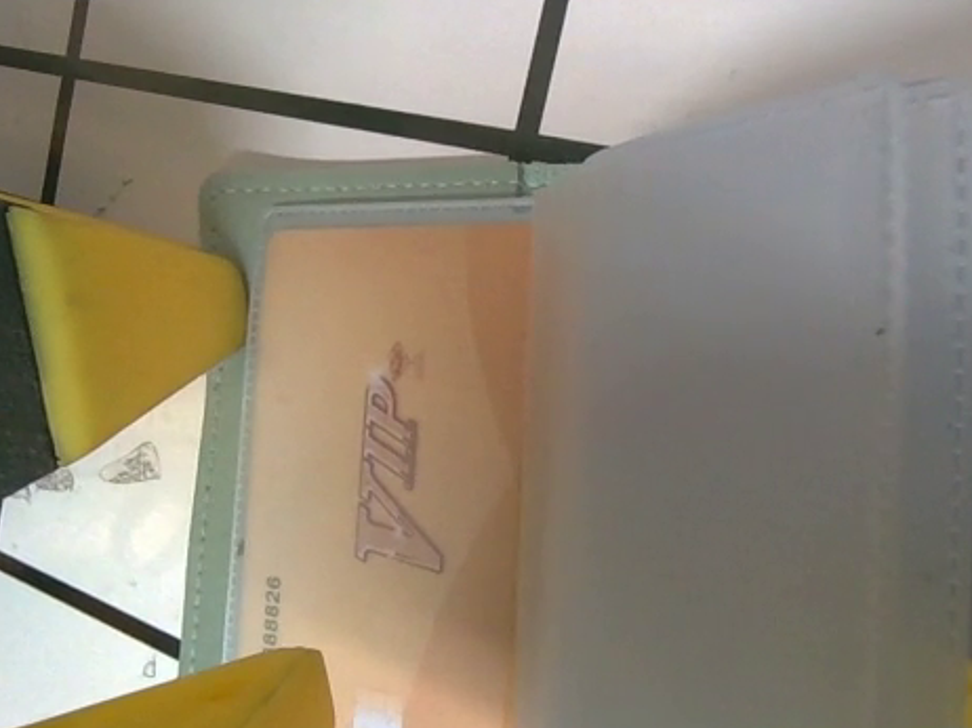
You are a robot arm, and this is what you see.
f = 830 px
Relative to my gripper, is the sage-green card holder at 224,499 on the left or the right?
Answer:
left
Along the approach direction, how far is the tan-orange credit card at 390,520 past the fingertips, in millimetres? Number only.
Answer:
34
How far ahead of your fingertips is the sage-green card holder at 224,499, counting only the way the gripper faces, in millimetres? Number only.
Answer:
50
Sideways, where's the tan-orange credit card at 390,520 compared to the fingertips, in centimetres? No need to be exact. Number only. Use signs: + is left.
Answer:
3
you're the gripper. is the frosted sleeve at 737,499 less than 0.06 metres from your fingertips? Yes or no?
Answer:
Yes.
